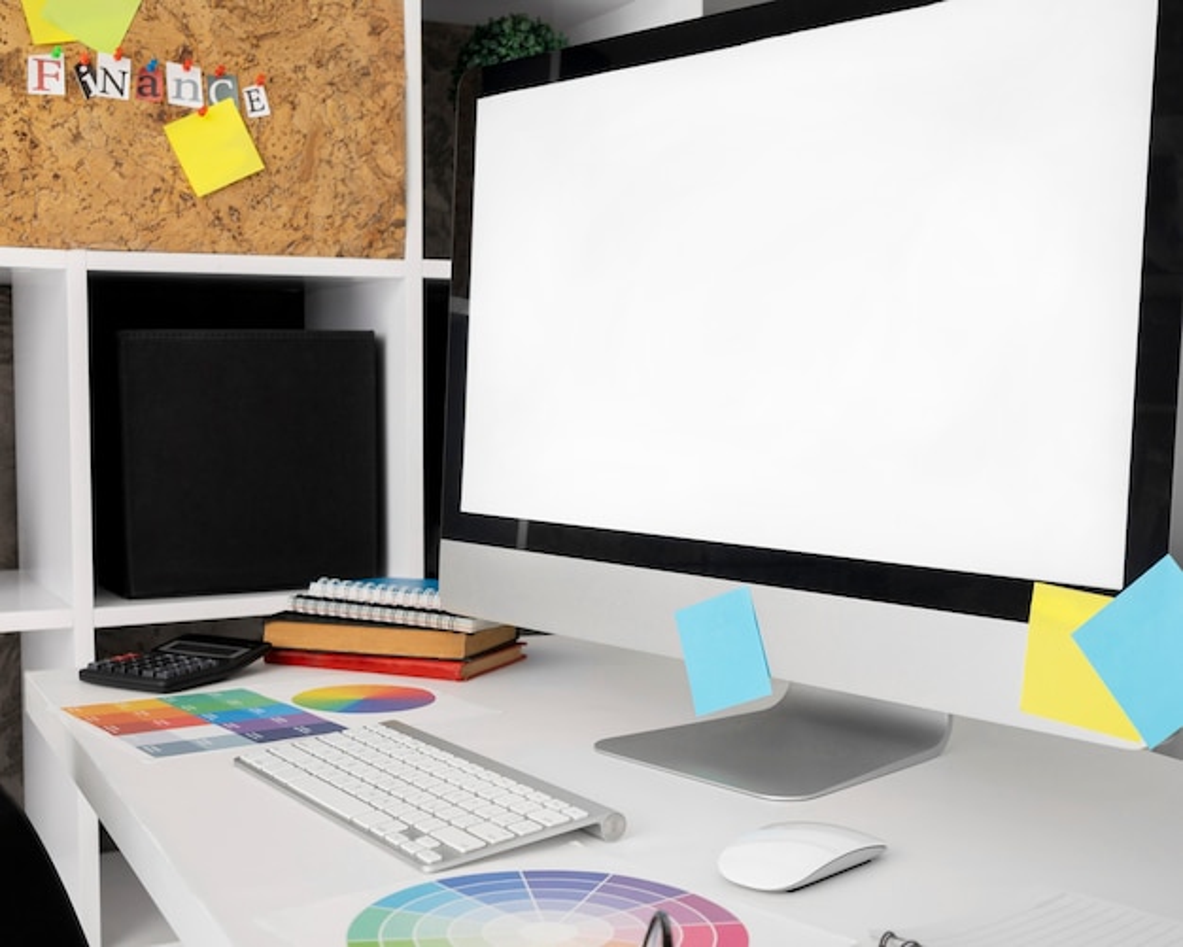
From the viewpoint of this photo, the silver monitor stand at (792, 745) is 154.1 centimetres away.
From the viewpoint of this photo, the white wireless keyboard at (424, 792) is 141.1 centimetres away.
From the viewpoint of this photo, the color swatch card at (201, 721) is 162.3 centimetres away.
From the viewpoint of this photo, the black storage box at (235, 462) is 206.2 centimetres away.
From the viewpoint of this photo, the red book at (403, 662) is 179.8 centimetres away.
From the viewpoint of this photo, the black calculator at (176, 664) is 175.1 centimetres away.
